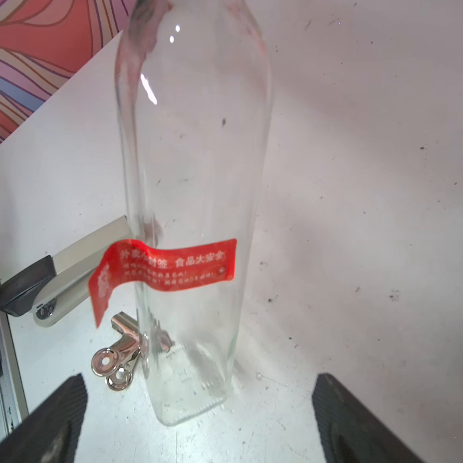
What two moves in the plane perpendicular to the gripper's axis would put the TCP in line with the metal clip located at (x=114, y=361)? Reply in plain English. It's 75 mm to the left and 102 mm down.
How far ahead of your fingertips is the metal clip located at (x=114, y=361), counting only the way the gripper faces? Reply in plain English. Something like 97 mm.
